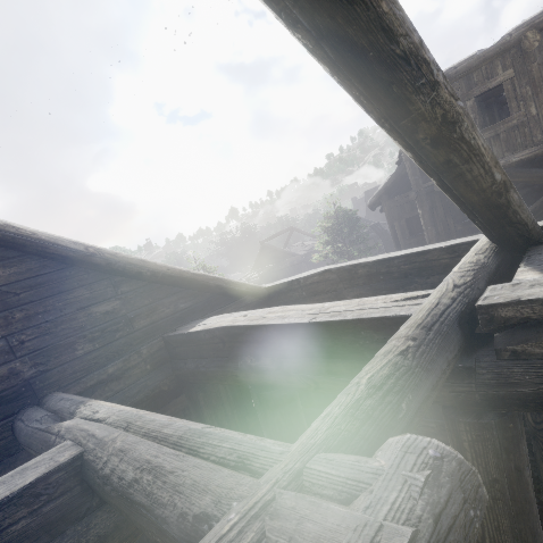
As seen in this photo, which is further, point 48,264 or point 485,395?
point 48,264

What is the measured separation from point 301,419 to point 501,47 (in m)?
11.4

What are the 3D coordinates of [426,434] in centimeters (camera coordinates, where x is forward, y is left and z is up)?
(600, -265, -281)

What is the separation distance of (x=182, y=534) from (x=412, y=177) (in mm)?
15324

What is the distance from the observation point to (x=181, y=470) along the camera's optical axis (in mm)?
1610

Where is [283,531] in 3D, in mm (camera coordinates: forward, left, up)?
(1088, -38, -835)

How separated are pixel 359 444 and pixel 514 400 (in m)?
1.56

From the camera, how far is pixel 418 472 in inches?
45.5

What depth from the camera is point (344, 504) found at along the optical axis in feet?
3.79

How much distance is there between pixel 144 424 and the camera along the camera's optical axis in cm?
231

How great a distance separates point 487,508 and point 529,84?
37.0 feet

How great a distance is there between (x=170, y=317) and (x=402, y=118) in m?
4.67

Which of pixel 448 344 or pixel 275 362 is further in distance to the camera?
pixel 275 362

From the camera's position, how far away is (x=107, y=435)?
231 cm

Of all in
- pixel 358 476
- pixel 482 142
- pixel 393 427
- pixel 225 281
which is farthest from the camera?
pixel 225 281

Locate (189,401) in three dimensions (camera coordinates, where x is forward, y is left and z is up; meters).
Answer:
(5.86, 1.38, -2.19)

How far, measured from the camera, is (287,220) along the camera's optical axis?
2394 inches

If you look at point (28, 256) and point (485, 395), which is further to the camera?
point (28, 256)

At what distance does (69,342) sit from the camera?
4.81 metres

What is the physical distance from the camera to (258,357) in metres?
4.12

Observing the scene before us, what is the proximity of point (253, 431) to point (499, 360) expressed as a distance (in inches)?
216

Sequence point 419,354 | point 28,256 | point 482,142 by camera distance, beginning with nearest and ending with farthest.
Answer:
point 419,354
point 482,142
point 28,256

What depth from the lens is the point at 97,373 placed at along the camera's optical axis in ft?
15.7
